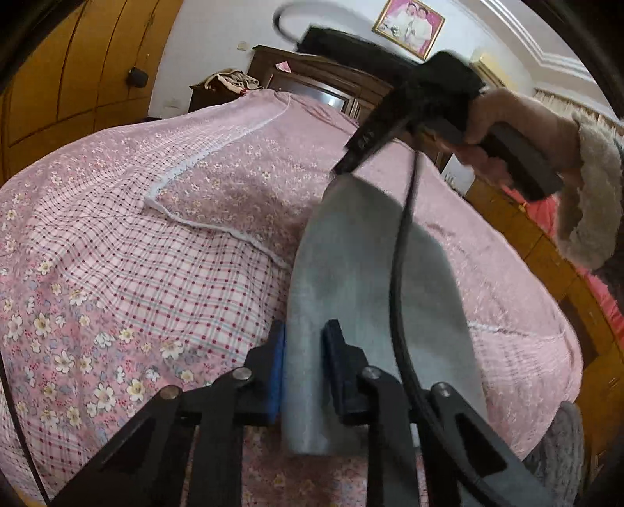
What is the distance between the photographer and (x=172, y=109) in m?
1.78

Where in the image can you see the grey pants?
(374, 273)

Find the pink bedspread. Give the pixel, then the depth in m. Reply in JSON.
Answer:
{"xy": [137, 273], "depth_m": 0.128}

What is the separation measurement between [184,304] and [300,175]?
265 mm

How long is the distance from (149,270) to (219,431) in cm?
12.2

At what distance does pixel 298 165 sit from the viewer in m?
0.36

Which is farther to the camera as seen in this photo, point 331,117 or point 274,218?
point 331,117

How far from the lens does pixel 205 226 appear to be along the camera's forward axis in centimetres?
17.4

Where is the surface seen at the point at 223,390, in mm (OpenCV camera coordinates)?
(-25, 40, 66)

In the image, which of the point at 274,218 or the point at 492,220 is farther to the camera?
the point at 492,220

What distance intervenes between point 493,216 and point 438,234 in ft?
7.41

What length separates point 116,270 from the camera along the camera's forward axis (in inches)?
4.66

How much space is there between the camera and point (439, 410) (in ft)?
0.18

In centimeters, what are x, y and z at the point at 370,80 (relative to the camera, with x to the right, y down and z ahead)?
(60.6, -161.6, 154.4)

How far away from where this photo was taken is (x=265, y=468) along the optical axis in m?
0.09

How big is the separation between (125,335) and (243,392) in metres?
0.08

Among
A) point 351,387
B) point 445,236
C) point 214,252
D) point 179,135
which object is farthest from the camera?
point 445,236

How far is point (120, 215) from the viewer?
142 mm

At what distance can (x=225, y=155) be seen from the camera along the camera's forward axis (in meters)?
0.29
